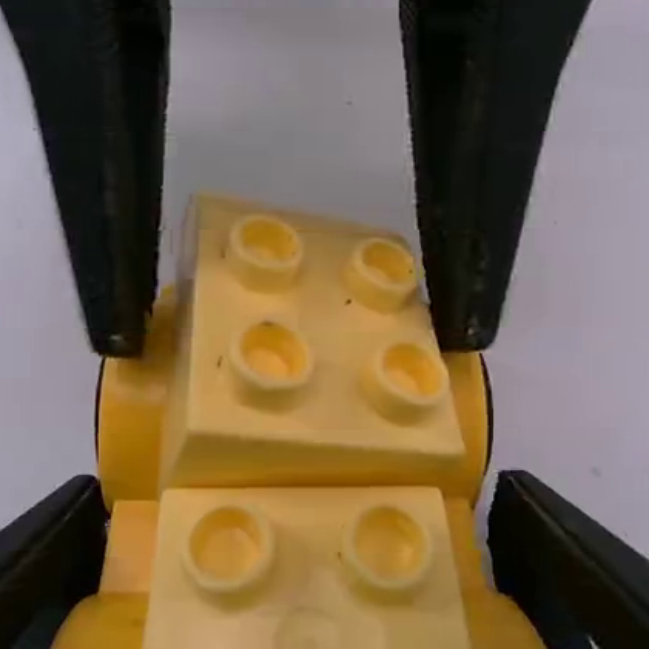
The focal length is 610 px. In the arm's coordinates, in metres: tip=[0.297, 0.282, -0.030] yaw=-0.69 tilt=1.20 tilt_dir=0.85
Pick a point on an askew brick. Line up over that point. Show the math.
Askew brick: pixel (312, 349)
Spot straight below the gripper: (302, 507)
Offset right in the picture ≈ -0.001 m
Offset up in the picture ≈ 0.003 m
Picture right, in the arm's axes = (cos(yaw), sin(yaw)) = (cos(-0.69), sin(-0.69)) = (0.771, -0.637)
Picture up, in the arm's axes = (-sin(yaw), cos(yaw)) = (0.637, 0.771)
Move = offset right * picture right + offset up * picture up = -0.001 * (0.771, -0.637) + 0.003 * (0.637, 0.771) = (0.001, 0.003) m
Target = tip + move = (0.297, 0.282) + (0.001, 0.003) = (0.298, 0.285) m
Length of the move = sqrt(0.001^2 + 0.003^2) = 0.003 m
Lined up before moving (within 0.02 m)? 0.003 < 0.02, so yes
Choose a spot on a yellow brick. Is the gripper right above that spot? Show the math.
Yellow brick: pixel (304, 571)
Spot straight below the gripper: (302, 507)
Offset right in the picture ≈ -0.002 m
Offset up in the picture ≈ -0.018 m
Picture right, in the arm's axes = (cos(yaw), sin(yaw)) = (cos(-0.69), sin(-0.69)) = (0.771, -0.637)
Picture up, in the arm's axes = (-sin(yaw), cos(yaw)) = (0.637, 0.771)
Move = offset right * picture right + offset up * picture up = -0.002 * (0.771, -0.637) + (-0.018) * (0.637, 0.771) = (-0.013, -0.013) m
Target = tip + move = (0.297, 0.282) + (-0.013, -0.013) = (0.284, 0.269) m
Length of the move = sqrt((-0.013)^2 + (-0.013)^2) = 0.018 m
Lined up (within 0.02 m)? 0.018 < 0.02, so yes
